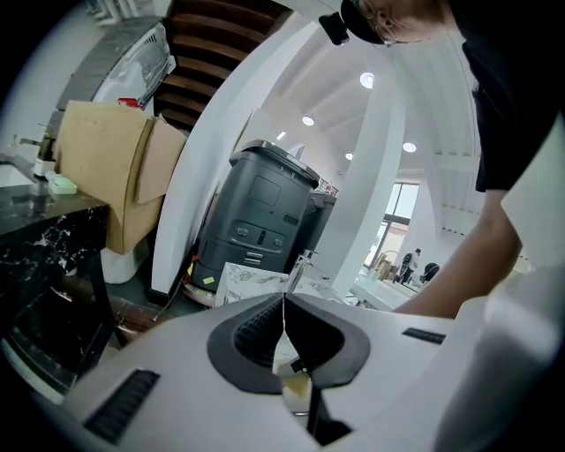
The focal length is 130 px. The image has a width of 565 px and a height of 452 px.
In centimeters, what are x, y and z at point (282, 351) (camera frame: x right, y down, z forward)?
(0.3, 38.0, 31.9)

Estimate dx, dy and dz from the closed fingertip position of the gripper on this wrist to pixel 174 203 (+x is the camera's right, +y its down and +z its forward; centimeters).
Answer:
(-46.3, -15.4, 36.1)

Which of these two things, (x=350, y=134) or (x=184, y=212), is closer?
(x=184, y=212)

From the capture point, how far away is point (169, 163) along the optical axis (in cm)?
38.2

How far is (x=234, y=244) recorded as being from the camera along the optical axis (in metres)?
0.69

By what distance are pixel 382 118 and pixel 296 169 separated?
0.70m

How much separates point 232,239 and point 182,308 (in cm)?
51.0

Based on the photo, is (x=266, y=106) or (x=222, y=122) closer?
(x=222, y=122)

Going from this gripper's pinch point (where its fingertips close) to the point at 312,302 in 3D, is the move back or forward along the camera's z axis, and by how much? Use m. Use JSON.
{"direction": "back", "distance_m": 0.023}

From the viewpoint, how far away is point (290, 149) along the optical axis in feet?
15.28

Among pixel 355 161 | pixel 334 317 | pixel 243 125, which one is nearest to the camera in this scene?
pixel 334 317

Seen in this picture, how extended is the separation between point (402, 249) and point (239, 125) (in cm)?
594.9

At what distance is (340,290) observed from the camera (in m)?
0.68

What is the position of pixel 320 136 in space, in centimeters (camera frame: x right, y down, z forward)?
(149.7, -360.3, 457.9)

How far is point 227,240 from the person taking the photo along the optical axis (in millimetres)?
678

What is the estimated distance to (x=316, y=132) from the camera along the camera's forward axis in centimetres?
450.3

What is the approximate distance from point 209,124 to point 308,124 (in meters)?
5.21

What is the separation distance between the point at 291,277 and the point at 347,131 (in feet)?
19.51

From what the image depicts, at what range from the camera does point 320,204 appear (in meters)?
1.10

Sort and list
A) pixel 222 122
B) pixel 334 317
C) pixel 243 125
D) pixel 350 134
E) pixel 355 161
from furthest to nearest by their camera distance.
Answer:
pixel 350 134
pixel 243 125
pixel 355 161
pixel 222 122
pixel 334 317

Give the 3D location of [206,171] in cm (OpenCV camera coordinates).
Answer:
(-42.5, -31.2, 65.8)

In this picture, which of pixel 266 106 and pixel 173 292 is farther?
pixel 266 106

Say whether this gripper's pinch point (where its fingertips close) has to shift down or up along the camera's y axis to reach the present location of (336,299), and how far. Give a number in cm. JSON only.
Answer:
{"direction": "down", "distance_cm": 23.6}

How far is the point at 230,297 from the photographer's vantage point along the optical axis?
0.847 ft

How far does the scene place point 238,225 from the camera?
684 mm

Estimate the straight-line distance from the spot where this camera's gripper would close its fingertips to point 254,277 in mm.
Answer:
346

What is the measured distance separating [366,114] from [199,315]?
1322 mm
